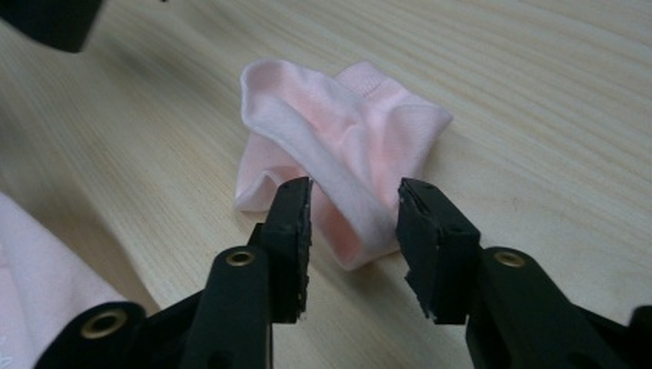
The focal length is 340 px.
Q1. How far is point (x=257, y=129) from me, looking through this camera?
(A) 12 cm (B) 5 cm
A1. (A) 12 cm

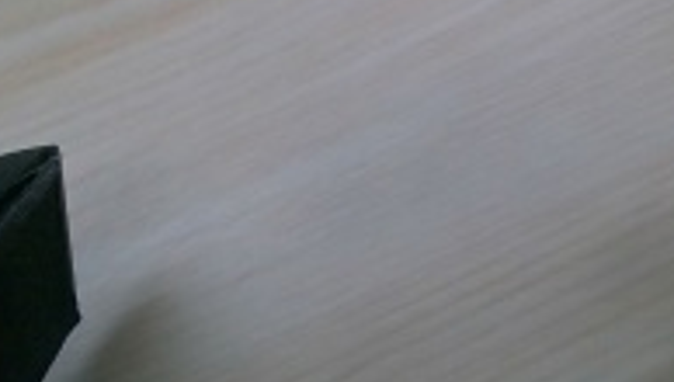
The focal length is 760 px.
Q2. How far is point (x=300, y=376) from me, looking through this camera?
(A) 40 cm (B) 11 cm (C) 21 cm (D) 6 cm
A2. (B) 11 cm

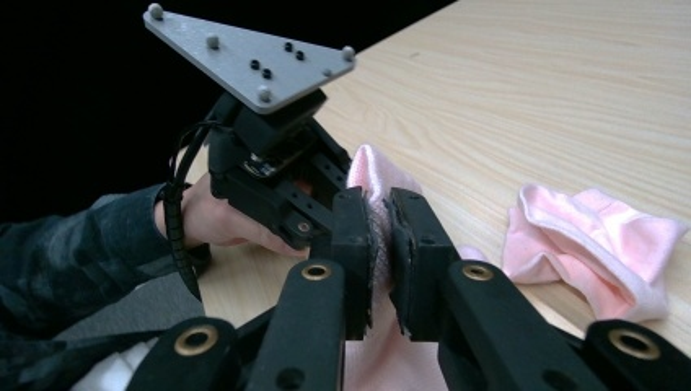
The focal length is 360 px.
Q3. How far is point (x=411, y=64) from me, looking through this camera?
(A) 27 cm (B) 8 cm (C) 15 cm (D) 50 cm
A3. (D) 50 cm

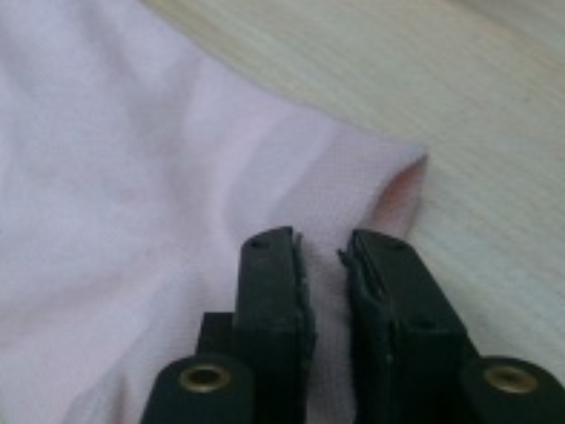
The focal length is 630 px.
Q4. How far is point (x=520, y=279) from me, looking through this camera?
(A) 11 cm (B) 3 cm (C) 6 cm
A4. (A) 11 cm

